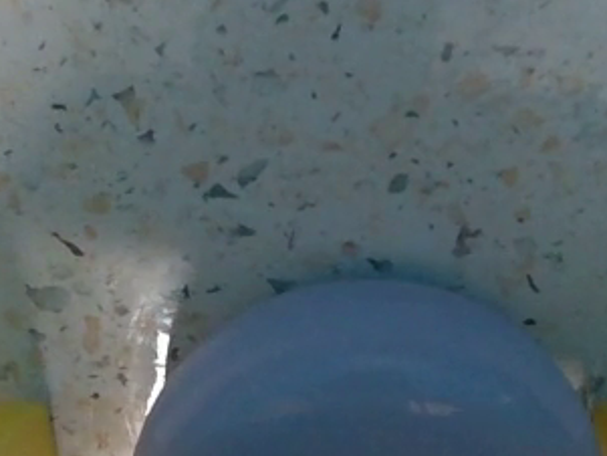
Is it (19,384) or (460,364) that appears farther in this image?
(19,384)

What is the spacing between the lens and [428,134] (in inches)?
3.19

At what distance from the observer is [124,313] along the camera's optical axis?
90mm

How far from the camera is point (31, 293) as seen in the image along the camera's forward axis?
89mm

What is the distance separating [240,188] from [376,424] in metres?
0.028

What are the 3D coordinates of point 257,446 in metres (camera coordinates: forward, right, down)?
(0.073, -0.004, 0.020)

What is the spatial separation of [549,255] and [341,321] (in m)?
0.026

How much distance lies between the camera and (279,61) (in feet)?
0.256

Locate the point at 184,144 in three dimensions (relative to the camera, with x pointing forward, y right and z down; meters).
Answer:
(0.082, -0.012, -0.009)

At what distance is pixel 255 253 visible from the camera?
87 millimetres

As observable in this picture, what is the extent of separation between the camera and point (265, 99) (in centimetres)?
8.0

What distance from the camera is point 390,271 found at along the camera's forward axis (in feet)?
0.287

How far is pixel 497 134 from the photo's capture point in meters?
0.081

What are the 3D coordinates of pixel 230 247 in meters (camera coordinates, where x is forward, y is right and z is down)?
(0.087, -0.008, 0.002)

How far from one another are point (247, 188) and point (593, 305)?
4.1 cm

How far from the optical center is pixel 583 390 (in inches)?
3.69

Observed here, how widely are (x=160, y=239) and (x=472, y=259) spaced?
0.034 metres

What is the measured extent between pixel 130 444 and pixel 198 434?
0.026 metres
